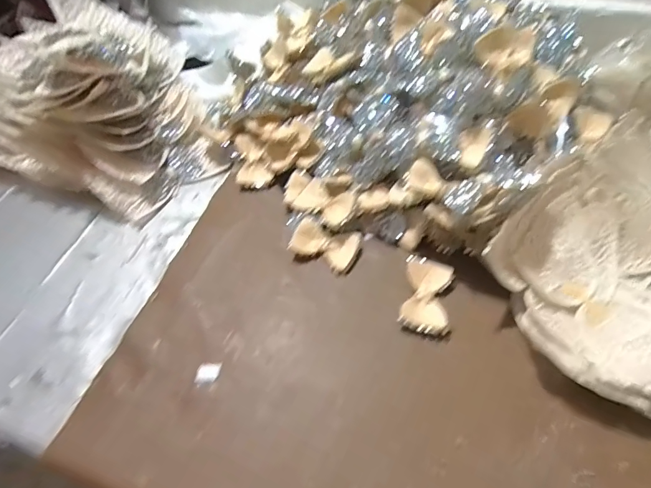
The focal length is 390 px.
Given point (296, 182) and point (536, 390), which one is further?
point (296, 182)

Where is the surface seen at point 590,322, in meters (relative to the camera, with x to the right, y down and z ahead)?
(0.267, 0.079, 0.396)

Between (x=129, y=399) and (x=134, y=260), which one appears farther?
(x=134, y=260)

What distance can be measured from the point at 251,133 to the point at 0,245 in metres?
0.420

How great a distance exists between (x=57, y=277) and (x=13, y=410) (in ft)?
0.537

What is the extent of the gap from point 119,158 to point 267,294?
29.7 cm

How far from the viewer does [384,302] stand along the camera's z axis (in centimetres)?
46.3

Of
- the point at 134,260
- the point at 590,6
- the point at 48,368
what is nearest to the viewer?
the point at 48,368

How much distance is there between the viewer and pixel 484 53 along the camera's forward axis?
45.4 cm

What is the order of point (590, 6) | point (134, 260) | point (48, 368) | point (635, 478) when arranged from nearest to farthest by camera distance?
point (635, 478), point (48, 368), point (134, 260), point (590, 6)

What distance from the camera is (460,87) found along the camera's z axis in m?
0.474

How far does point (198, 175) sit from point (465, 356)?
0.451 meters

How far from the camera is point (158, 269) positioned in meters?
0.512

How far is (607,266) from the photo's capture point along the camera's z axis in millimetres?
418

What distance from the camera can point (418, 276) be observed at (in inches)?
18.32

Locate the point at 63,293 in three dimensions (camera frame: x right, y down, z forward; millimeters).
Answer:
(-328, 62, 493)

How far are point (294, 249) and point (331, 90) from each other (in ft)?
0.728

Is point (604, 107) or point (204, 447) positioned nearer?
point (204, 447)

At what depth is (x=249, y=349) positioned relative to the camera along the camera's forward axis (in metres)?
0.438

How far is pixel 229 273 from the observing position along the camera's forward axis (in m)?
0.495

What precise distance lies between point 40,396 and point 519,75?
0.621 meters

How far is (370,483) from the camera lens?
0.356 metres

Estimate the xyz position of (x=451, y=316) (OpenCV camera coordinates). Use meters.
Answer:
(0.143, 0.082, 0.444)
